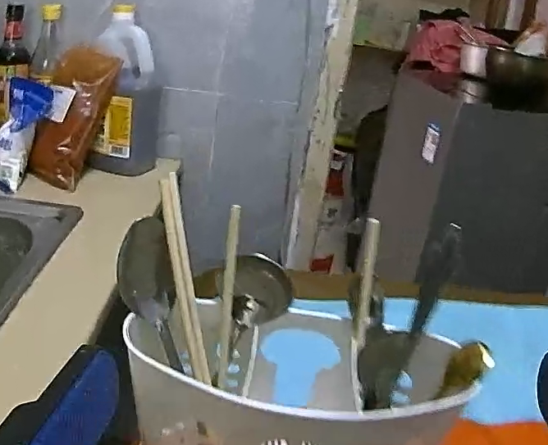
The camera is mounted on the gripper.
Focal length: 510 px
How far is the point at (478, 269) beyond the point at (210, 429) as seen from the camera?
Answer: 112.4cm.
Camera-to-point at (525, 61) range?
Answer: 125.4cm.
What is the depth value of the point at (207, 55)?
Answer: 77.3cm.
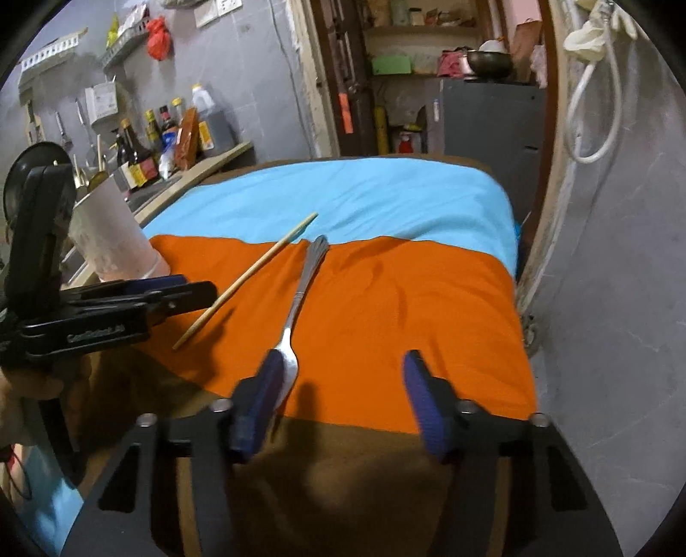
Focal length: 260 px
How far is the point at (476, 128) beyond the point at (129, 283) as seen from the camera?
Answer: 61.3cm.
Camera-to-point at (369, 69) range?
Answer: 115.6cm.
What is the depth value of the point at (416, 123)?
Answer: 139.6cm.
